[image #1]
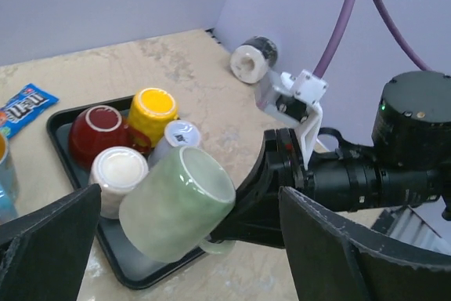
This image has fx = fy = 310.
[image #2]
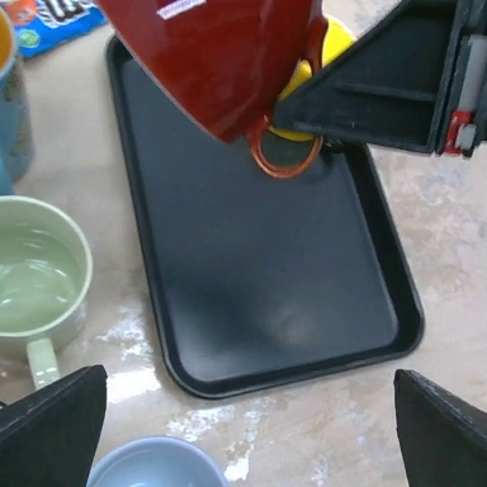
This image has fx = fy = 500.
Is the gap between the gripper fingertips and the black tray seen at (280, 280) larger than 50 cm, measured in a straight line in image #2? No
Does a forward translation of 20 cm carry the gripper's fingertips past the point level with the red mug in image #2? Yes
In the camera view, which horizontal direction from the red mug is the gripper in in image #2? Right
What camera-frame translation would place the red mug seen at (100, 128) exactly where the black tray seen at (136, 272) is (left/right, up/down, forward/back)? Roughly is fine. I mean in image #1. 7 cm right, 22 cm down, 4 cm back
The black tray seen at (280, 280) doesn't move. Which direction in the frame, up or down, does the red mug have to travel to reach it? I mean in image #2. Down
